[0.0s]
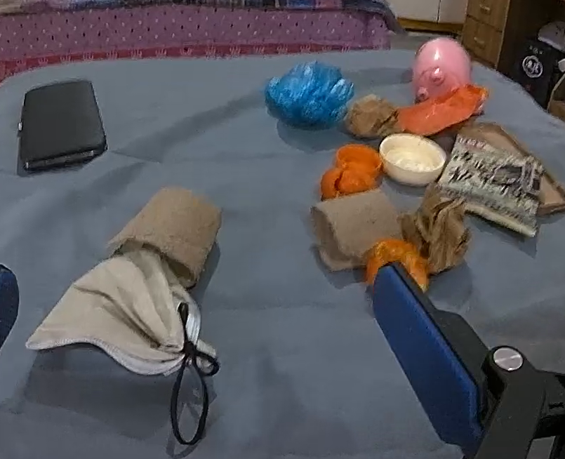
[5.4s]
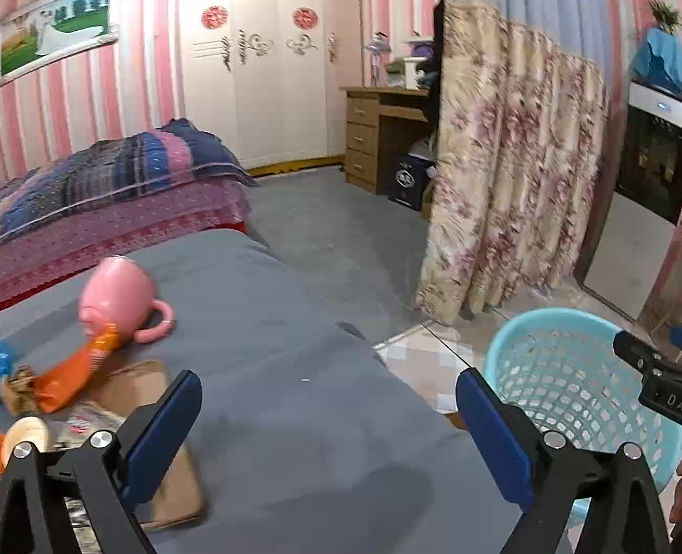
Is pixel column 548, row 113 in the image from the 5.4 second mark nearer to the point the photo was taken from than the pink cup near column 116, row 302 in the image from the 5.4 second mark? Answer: No.
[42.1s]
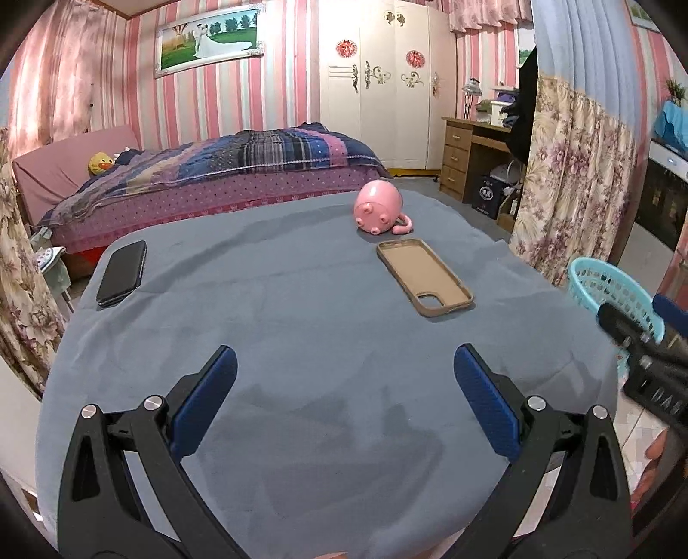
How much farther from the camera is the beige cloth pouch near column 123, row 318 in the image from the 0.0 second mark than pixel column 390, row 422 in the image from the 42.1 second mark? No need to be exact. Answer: 4cm.
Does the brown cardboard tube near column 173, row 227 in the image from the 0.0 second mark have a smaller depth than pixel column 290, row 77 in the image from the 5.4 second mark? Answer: Yes.
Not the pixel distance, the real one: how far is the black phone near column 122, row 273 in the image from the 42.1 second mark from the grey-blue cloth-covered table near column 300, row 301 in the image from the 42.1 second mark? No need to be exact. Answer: Roughly 30cm.
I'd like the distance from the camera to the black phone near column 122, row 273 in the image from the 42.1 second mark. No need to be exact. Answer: Roughly 31cm.
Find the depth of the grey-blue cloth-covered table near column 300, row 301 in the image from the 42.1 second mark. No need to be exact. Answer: Roughly 29cm.
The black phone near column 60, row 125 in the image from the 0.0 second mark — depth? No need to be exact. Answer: Roughly 36cm.
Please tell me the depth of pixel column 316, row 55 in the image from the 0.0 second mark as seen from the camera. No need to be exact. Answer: Roughly 57cm.
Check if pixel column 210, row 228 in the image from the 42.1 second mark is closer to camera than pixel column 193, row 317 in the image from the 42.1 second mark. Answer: No.
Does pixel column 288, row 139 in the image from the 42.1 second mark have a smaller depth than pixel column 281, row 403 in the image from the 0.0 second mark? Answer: No.
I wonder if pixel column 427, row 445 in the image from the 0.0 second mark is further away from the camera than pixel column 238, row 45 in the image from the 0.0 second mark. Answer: No.
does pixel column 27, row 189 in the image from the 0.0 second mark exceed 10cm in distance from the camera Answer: Yes.
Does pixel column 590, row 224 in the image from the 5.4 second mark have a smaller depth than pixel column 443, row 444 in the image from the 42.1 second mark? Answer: No.
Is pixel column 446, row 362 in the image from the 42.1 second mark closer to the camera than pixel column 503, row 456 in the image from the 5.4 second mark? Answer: No.
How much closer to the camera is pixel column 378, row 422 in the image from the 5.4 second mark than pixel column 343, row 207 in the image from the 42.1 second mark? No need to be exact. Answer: 26cm.
